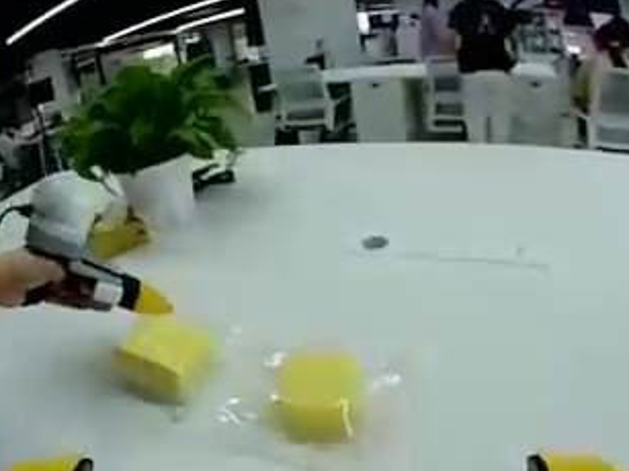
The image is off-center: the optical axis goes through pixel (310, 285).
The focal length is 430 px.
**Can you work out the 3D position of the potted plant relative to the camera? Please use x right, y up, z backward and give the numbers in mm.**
(-296, 239, -664)

